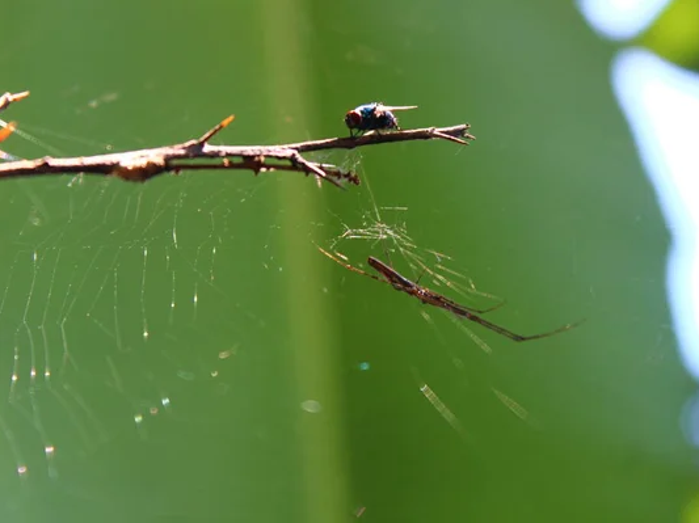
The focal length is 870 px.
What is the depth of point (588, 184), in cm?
16.2
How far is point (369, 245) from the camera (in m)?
0.122
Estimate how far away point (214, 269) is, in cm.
14.8
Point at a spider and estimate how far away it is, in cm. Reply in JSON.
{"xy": [439, 299], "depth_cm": 11.3}
